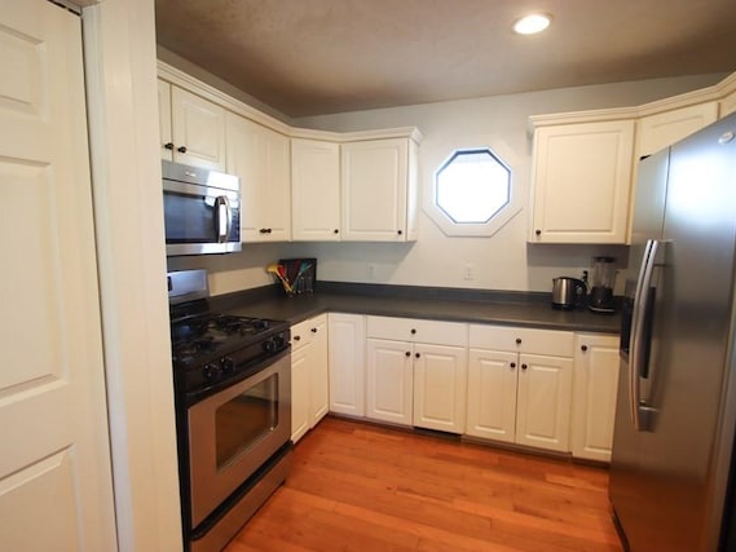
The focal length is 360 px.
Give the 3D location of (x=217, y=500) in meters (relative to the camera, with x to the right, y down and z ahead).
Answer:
(-0.66, 0.99, 1.61)

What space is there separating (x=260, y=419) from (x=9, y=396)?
1.14m

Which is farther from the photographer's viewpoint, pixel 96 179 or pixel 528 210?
pixel 528 210

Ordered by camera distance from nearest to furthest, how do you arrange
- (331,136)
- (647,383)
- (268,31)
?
(647,383) < (268,31) < (331,136)

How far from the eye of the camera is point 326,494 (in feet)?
6.65

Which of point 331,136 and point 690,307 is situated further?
point 331,136

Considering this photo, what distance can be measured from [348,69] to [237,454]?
2330 millimetres

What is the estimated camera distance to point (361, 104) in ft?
9.69

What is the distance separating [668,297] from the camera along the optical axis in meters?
1.28

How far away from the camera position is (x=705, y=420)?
3.40ft

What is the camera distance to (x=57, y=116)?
1025 millimetres

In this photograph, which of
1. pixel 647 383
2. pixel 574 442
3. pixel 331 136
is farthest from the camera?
pixel 331 136

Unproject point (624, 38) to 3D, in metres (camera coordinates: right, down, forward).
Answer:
(1.37, -1.27, 1.89)

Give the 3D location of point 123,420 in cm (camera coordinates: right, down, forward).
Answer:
(-78, 46, 117)

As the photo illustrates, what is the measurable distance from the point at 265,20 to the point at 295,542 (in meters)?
2.54

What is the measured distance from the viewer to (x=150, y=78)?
1.21 metres

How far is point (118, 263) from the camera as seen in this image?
44.5 inches

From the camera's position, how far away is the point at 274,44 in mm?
2044

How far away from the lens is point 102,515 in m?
1.18

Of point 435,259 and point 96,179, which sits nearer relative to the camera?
point 96,179

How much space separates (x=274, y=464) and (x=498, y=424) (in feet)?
4.73

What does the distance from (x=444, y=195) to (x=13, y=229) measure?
2605mm

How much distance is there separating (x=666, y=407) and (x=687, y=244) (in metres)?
0.58
